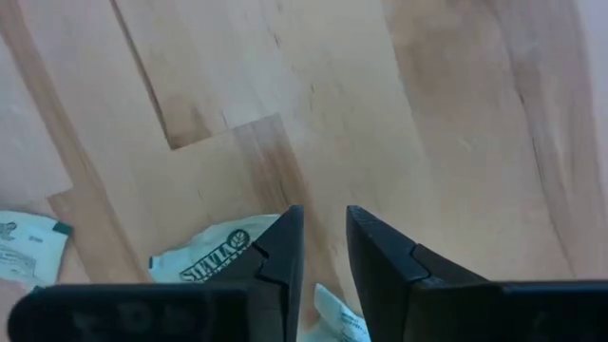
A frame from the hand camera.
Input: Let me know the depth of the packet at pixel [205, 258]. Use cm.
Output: 11.7 cm
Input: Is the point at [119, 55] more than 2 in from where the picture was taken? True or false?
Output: True
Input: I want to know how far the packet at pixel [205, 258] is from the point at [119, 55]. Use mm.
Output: 81 mm
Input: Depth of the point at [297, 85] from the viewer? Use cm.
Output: 10.8 cm
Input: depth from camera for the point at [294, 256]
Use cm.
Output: 7.6 cm
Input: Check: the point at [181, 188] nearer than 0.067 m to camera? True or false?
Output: False
